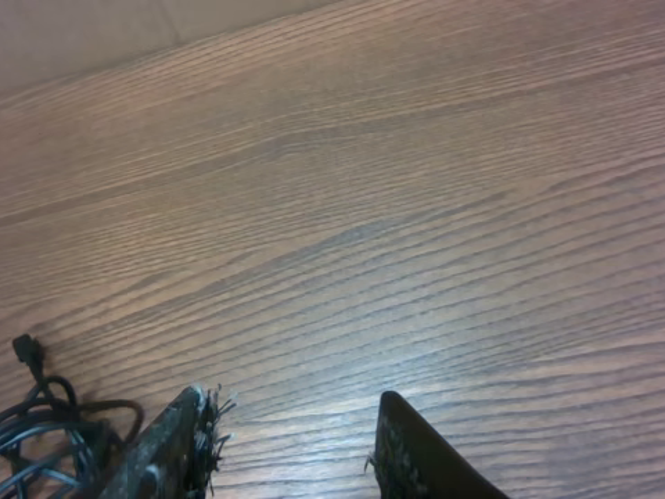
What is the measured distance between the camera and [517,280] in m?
0.31

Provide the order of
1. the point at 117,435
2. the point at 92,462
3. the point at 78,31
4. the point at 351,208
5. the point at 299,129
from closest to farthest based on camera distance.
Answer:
the point at 92,462, the point at 117,435, the point at 351,208, the point at 299,129, the point at 78,31

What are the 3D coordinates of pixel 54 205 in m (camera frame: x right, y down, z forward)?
(-0.247, -0.039, 0.381)

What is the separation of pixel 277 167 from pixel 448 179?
136 millimetres

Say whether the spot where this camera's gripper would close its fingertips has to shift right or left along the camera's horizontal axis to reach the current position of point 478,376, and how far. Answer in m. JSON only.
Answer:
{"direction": "right", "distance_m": 0.097}

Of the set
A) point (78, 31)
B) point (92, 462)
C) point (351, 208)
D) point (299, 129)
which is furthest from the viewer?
point (78, 31)

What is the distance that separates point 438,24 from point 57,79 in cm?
39.2

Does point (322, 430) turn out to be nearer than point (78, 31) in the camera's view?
Yes

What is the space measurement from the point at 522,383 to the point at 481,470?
58 mm

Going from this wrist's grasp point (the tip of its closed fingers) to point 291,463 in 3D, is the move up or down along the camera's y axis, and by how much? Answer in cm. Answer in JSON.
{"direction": "down", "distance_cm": 9.7}

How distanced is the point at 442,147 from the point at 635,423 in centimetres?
22.1

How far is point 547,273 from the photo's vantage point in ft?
1.02

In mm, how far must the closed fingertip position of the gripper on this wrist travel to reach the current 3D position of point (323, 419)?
203

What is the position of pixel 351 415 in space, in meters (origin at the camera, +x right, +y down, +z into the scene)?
(0.011, 0.104, 0.283)

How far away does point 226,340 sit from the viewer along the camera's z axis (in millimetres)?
312

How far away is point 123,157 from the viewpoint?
0.40 m

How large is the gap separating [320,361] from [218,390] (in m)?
0.07

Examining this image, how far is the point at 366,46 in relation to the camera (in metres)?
0.42

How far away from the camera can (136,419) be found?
0.29 m

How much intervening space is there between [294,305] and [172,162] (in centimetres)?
17.6

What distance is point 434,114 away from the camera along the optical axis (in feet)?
1.24

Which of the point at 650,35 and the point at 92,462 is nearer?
the point at 92,462

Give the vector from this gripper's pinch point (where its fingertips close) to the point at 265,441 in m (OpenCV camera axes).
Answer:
(-0.036, 0.087, 0.186)

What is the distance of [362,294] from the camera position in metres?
0.32

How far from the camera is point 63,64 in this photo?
17.43 inches

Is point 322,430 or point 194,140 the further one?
point 194,140

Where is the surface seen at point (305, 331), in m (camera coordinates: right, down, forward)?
(-0.019, 0.057, 0.309)
